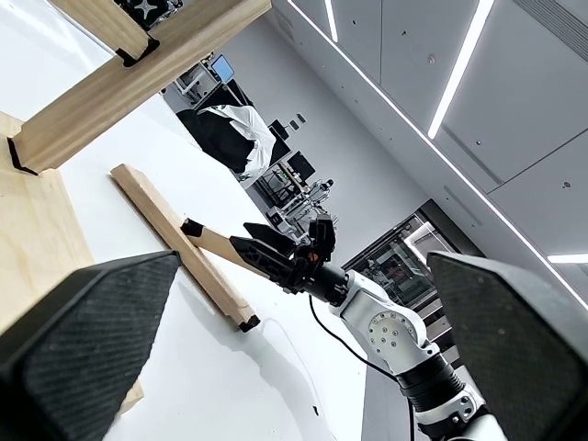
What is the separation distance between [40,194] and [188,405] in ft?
0.593

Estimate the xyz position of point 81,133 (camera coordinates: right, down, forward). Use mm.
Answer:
(-153, -75, 195)

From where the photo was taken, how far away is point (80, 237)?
0.194 meters

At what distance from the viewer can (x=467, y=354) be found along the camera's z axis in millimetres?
72

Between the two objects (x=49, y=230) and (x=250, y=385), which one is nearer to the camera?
(x=49, y=230)

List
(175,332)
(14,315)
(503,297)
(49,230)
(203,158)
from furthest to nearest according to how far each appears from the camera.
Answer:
1. (203,158)
2. (175,332)
3. (49,230)
4. (14,315)
5. (503,297)

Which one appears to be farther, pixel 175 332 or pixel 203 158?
pixel 203 158

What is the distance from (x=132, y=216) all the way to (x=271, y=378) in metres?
0.235

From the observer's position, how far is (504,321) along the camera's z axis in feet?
0.192

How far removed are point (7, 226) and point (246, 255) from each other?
19.8cm

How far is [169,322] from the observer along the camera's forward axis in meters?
0.244

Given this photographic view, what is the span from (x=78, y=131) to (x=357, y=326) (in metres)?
0.318

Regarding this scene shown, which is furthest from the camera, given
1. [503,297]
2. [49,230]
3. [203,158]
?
[203,158]

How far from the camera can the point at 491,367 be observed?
0.063m

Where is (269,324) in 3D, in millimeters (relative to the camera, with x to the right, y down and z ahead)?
(-43, 119, 392)

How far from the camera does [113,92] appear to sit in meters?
0.195

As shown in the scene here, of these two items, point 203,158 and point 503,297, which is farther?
point 203,158

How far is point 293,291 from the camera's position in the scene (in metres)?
0.336

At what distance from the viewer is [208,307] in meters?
0.304

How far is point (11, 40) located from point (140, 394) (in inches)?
18.34

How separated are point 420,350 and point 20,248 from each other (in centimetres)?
33.7

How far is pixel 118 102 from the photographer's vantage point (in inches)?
7.76

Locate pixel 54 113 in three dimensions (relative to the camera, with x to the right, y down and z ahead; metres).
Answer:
(-0.172, -0.089, 0.194)
